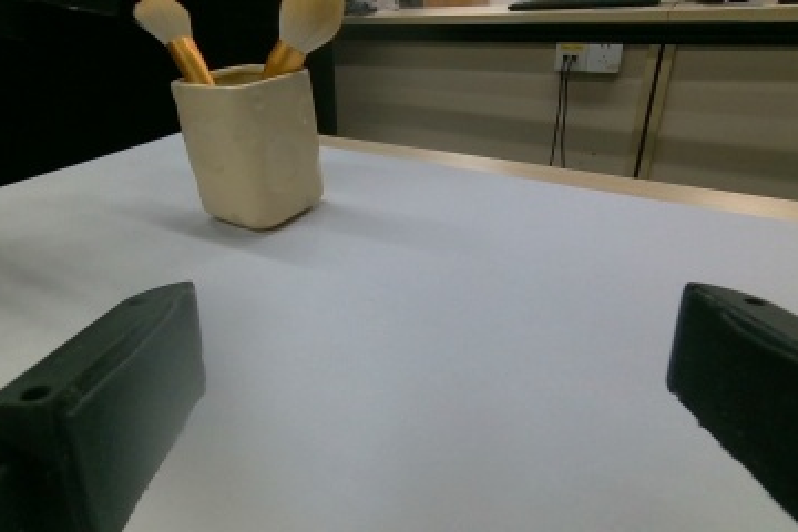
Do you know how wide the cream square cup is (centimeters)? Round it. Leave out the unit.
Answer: 10
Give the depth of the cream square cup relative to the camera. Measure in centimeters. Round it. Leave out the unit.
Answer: 32
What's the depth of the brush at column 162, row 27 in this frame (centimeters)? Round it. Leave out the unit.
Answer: 34
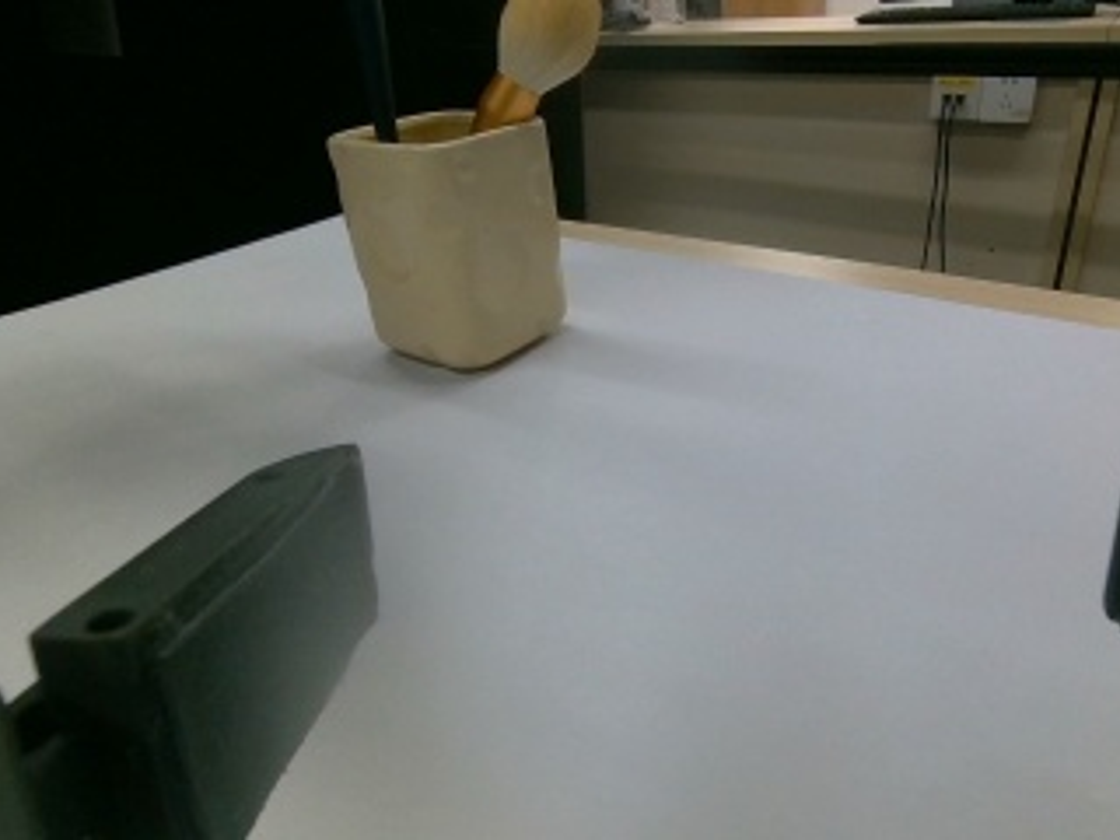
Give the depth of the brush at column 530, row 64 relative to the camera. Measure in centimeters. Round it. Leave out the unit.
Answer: 33
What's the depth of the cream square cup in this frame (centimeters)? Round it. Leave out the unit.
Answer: 32
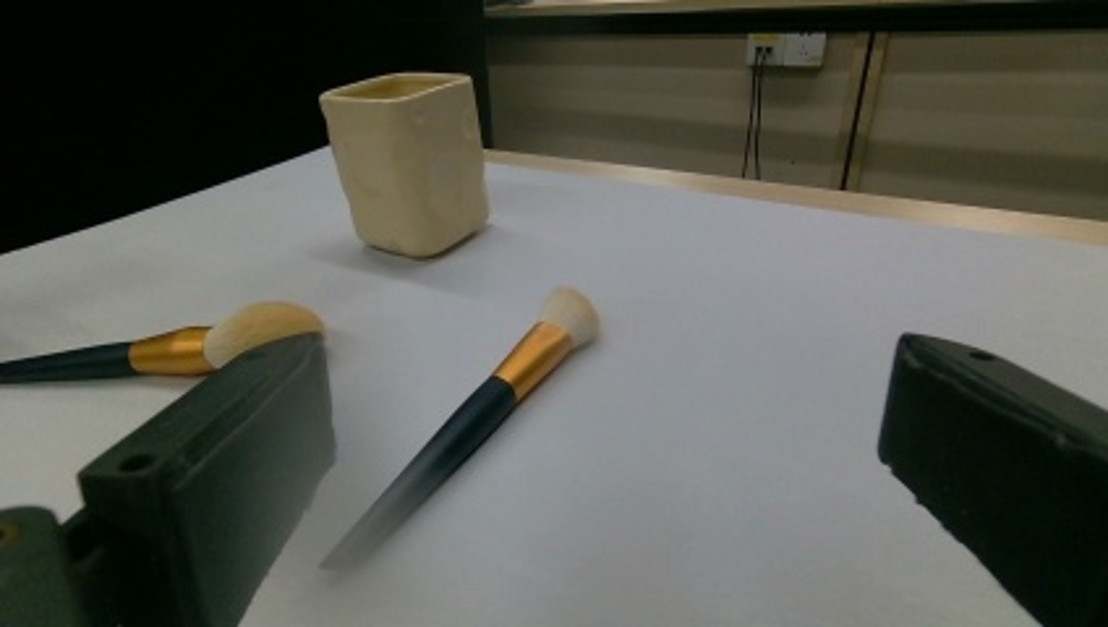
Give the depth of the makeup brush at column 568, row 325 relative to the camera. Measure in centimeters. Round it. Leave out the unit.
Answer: 28
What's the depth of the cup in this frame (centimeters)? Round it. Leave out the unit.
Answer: 34
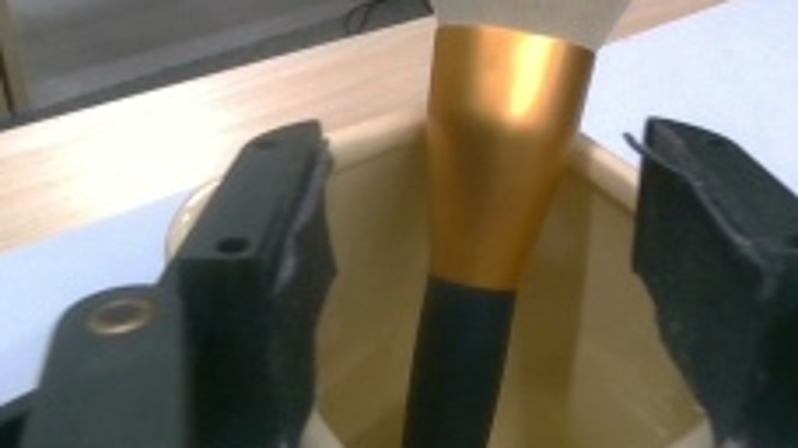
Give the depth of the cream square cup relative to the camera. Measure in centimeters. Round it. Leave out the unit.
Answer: 16
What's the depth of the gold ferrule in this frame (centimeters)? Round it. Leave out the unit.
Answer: 13
